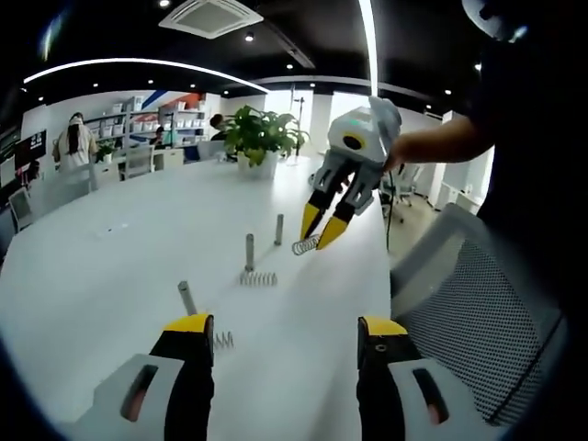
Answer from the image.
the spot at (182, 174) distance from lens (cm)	87
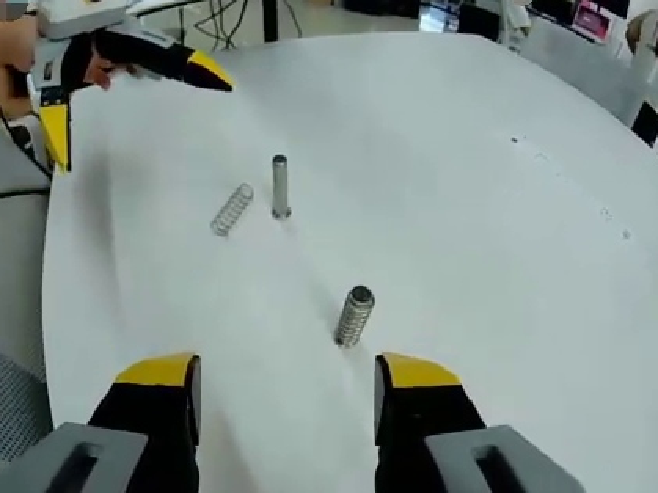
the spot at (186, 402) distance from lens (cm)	8
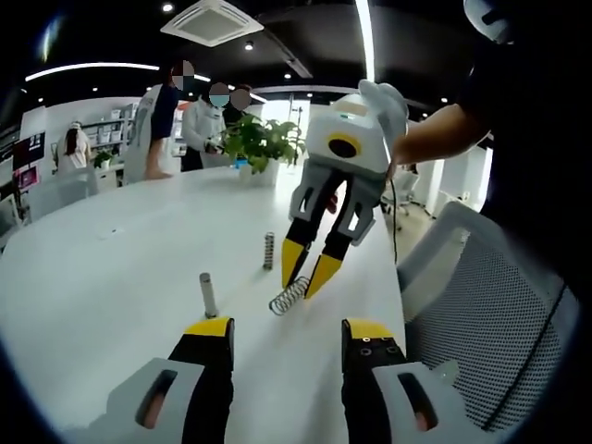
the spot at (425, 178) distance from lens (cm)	428
